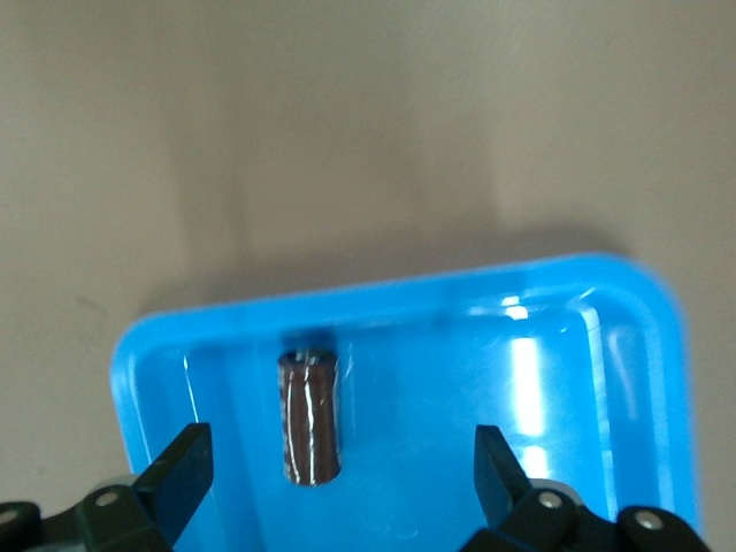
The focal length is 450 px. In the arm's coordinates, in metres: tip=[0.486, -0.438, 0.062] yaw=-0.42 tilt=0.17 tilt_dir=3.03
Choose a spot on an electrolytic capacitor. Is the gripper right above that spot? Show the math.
Electrolytic capacitor: at (308, 416)
Spot straight below the gripper: (372, 384)
Offset right in the image ≈ -0.026 m
Offset up in the image ≈ -0.007 m
Image right, in the arm's axes = (cos(yaw), sin(yaw)) = (cos(-0.42), sin(-0.42)) = (0.913, -0.408)
Image up, in the arm's axes = (-sin(yaw), cos(yaw)) = (0.408, 0.913)
Move = offset right × image right + offset up × image up = -0.026 × (0.913, -0.408) + (-0.007) × (0.408, 0.913) = (-0.027, 0.004) m
Target = tip + move = (0.486, -0.438) + (-0.027, 0.004) = (0.459, -0.434) m
Length of the move = √((-0.027)² + 0.004²) = 0.027 m
Lined up (within 0.02 m)? 0.027 ≥ 0.02, so no
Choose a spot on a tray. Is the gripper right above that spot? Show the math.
Tray: at (575, 380)
Spot straight below the gripper: (372, 384)
Offset right in the image ≈ 0.097 m
Offset up in the image ≈ 0.007 m
Image right, in the arm's axes = (cos(yaw), sin(yaw)) = (cos(-0.42), sin(-0.42)) = (0.913, -0.408)
Image up, in the arm's axes = (-sin(yaw), cos(yaw)) = (0.408, 0.913)
Move = offset right × image right + offset up × image up = 0.097 × (0.913, -0.408) + 0.007 × (0.408, 0.913) = (0.091, -0.033) m
Target = tip + move = (0.486, -0.438) + (0.091, -0.033) = (0.577, -0.471) m
Length of the move = √(0.091² + (-0.033)²) = 0.097 m
Lined up (within 0.02 m)? 0.097 ≥ 0.02, so no
